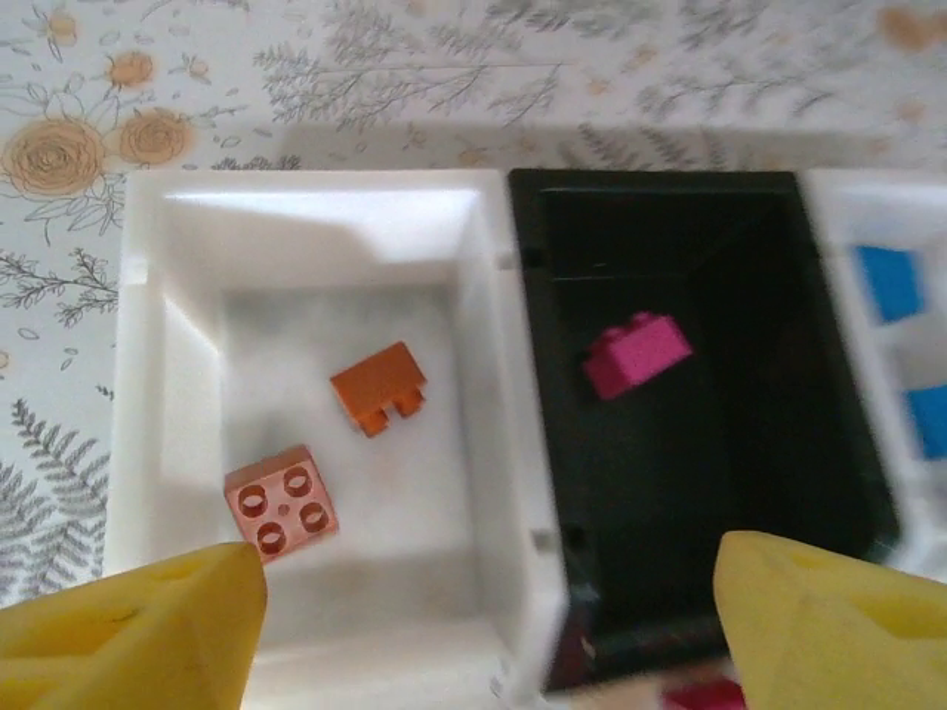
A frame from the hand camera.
1. If this photo were rotated 90 degrees counterclockwise, would the pink brick at (629, 354) end up below or above the brown lego at (386, 377)?
Above
2. If the image is rotated 180 degrees, which side of the pink brick at (629, 354) does the brown lego at (386, 377) end up on: right or left?
Right
